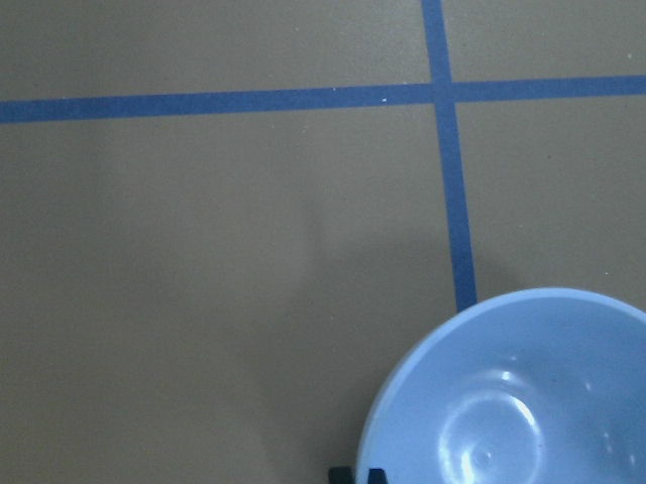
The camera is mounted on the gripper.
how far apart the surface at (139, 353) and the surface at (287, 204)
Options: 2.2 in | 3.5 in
3.5 in
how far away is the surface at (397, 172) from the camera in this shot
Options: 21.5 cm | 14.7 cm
21.5 cm
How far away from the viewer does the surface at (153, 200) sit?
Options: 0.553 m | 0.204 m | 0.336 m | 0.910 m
0.204 m
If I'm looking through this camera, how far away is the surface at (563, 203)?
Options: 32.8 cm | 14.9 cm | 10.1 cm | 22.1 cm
22.1 cm
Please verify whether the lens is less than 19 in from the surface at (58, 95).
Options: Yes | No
Yes
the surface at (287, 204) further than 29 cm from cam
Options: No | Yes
No
